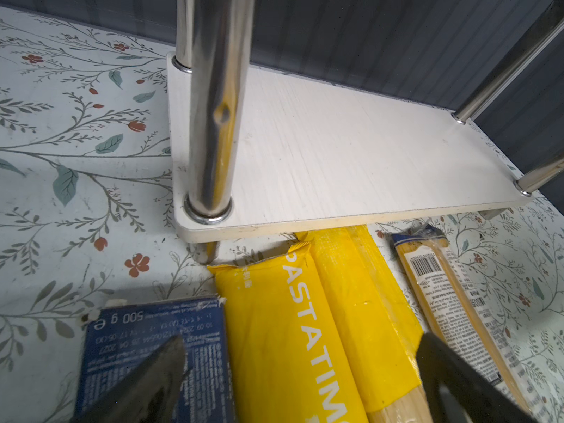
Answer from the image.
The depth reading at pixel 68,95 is 25.9cm.
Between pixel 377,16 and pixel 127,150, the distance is 49.0cm.
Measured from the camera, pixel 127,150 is 24.5cm away.
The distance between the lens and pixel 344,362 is 16.9cm.
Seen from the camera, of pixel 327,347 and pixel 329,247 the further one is pixel 329,247.
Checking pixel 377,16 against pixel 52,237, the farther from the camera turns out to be pixel 377,16.
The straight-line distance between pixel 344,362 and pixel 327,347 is 1.7cm.
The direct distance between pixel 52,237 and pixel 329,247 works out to 21.2cm.
